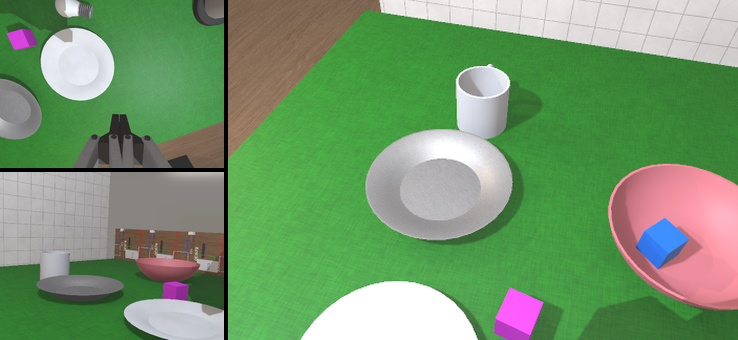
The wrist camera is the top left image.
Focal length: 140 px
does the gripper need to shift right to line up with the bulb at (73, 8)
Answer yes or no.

No.

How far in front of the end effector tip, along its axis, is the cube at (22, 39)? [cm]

17.3 cm.

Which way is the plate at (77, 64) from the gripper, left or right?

Left.

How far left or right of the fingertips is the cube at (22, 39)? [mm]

206 mm left.

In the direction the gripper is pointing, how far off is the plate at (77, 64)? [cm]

21.0 cm.

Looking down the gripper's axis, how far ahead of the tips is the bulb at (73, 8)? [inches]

6.7 in.

